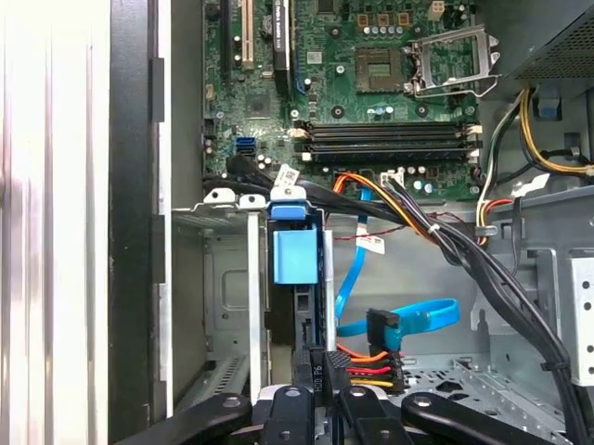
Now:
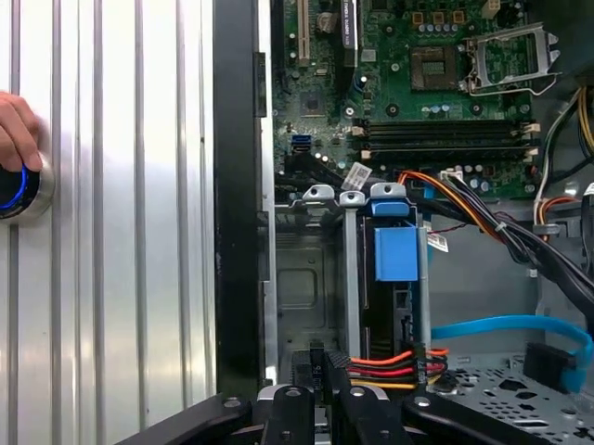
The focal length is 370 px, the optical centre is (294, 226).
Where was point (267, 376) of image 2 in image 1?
[162, 378]
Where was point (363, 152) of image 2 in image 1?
[304, 154]
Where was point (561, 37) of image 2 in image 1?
[501, 39]
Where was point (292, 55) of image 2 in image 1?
[237, 57]
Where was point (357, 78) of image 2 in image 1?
[301, 80]
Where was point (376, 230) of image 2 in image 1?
[274, 233]
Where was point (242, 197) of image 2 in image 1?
[136, 201]
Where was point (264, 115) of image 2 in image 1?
[163, 120]
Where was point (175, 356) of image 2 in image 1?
hidden
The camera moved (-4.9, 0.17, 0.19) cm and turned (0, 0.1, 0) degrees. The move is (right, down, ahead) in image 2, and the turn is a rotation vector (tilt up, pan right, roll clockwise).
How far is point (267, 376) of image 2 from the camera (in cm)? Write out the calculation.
Match in image 1: (162, 378)
Lens distortion: small
With the camera's turn undone = (162, 378) rotated by (0, -0.1, 0) degrees = (161, 378)
Disparity in x = 161 - 267 = -106 px
Pixels from centre = 161 - 294 = -133 px
Depth = (focal length * move right - pixels from centre * move ahead) / disparity = (370 * (-4.9) - (-133) * 0.19) / (-106) = (-1813 - (-25.27)) / (-106) = -1787.73 / (-106) = 16.9 cm
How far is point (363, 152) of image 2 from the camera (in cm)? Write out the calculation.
Match in image 1: (304, 154)
Lens distortion: small
With the camera's turn undone = (304, 154) rotated by (0, -0.1, 0) degrees = (303, 154)
Disparity in x = 303 - 363 = -60 px
Pixels from centre = 303 - 294 = 9 px
Depth = (focal length * move right - pixels from centre * move ahead) / disparity = (370 * (-4.9) - 9 * 0.19) / (-60) = (-1813 - 1.71) / (-60) = -1814.71 / (-60) = 30.2 cm
